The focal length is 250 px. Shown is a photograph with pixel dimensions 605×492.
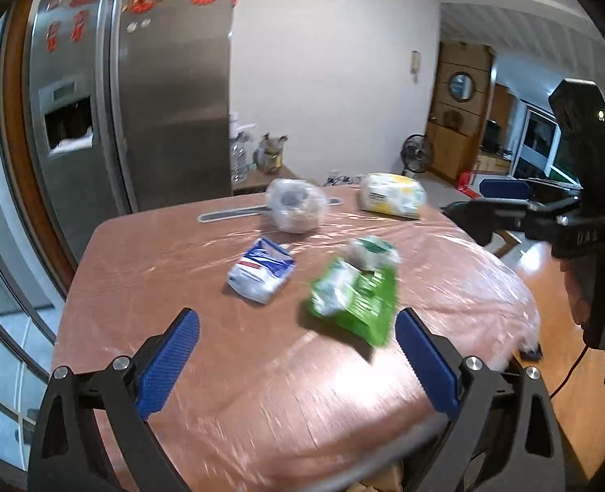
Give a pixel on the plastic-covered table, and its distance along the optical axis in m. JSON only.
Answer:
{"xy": [226, 385], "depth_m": 0.187}

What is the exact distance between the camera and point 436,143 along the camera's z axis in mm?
3198

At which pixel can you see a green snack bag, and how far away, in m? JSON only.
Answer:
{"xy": [354, 300], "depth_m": 0.250}

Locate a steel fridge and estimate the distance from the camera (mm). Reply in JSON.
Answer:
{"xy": [137, 95], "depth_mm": 616}

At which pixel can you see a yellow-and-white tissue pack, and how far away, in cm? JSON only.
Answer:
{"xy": [393, 194], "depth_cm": 43.2}

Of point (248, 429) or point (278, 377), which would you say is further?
point (278, 377)

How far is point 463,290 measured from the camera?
0.303 metres

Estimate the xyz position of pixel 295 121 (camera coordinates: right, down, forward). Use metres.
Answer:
(-0.049, -0.907, 1.651)

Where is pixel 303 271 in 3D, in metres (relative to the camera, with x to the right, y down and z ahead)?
(0.002, 0.033, 0.313)

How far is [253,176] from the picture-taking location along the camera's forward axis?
1.530 m

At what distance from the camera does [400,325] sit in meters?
0.106

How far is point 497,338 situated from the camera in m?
0.233

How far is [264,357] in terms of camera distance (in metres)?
0.215

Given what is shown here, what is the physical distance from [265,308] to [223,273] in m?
0.076

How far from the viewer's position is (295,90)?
1.502 metres

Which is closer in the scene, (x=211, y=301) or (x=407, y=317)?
(x=407, y=317)

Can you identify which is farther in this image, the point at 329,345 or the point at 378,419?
the point at 329,345

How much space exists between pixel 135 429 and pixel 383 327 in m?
0.227

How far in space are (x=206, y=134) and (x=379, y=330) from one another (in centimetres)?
93.0

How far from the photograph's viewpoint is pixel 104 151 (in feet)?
2.131

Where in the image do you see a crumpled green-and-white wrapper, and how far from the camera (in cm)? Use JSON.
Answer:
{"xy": [373, 250], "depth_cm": 30.7}

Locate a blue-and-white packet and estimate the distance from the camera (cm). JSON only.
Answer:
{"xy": [262, 273], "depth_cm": 26.6}

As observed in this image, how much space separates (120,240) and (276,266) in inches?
10.69
